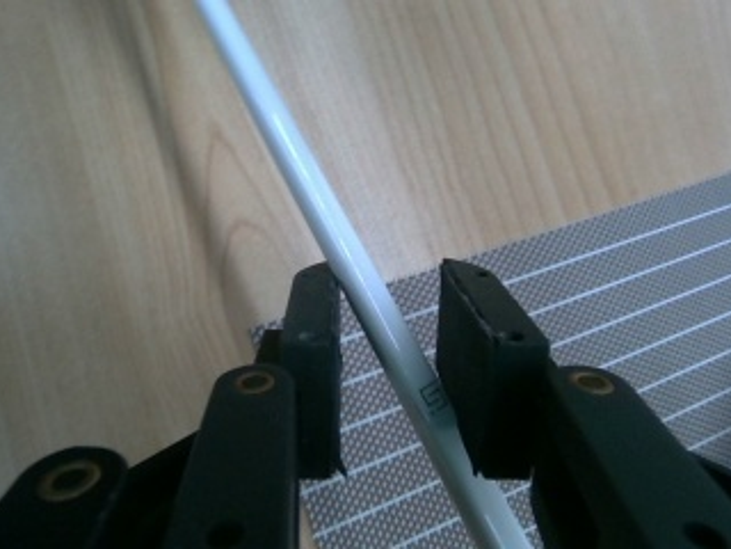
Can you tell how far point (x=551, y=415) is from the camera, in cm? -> About 7.0 centimetres.
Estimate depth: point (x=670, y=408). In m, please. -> About 0.180 metres.
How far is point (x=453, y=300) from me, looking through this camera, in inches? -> About 3.7 inches.
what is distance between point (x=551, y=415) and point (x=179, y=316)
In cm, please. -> About 10.9 centimetres.
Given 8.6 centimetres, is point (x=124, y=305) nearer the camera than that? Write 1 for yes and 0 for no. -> 0
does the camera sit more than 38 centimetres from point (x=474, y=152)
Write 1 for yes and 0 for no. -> 0
